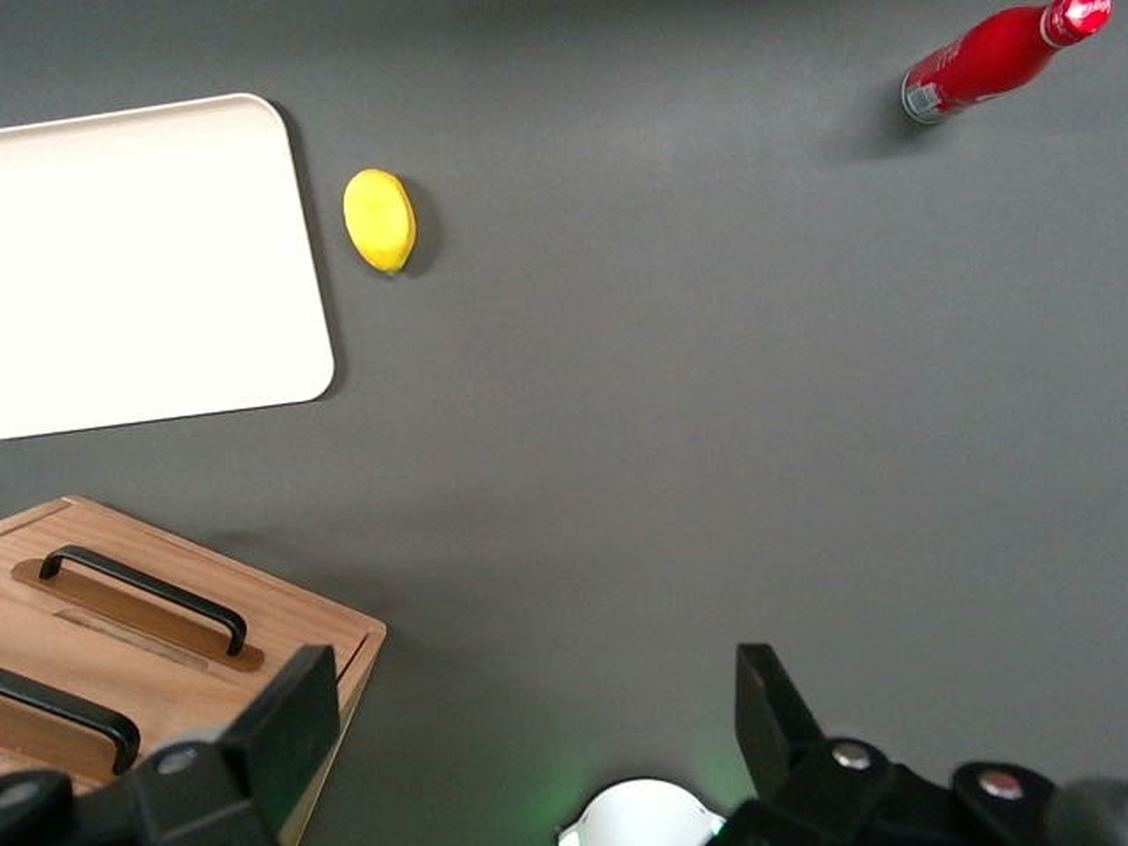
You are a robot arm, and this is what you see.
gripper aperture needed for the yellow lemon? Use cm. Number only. 5.4
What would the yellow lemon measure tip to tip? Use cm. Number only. 8.0
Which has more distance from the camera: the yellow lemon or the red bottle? yellow lemon
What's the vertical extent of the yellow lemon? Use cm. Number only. 4.0
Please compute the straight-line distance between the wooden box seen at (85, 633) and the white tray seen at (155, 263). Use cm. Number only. 31.9
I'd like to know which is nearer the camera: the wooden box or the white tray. wooden box
